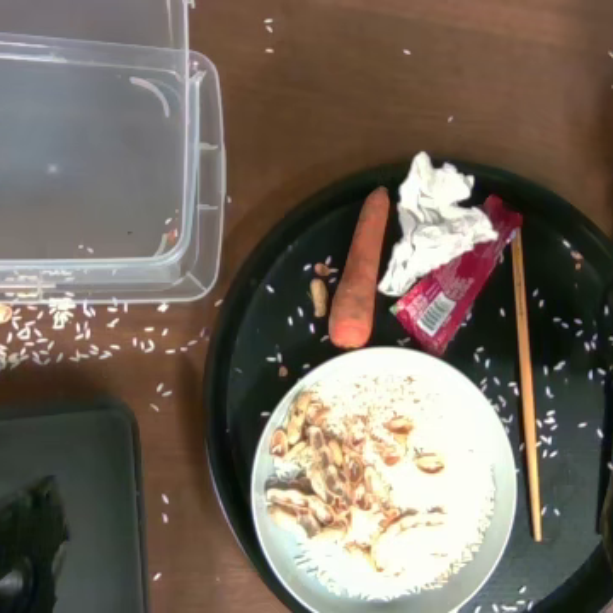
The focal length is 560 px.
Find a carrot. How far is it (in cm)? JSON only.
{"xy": [356, 295], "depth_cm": 38.5}
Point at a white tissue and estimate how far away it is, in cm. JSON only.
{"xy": [446, 229], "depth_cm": 40.7}
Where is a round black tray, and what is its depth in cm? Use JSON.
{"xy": [268, 332], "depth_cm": 39.4}
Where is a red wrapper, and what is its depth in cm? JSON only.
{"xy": [431, 309], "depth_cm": 41.5}
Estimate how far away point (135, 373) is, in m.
0.374
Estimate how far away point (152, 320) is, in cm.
38.2
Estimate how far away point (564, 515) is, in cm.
41.8
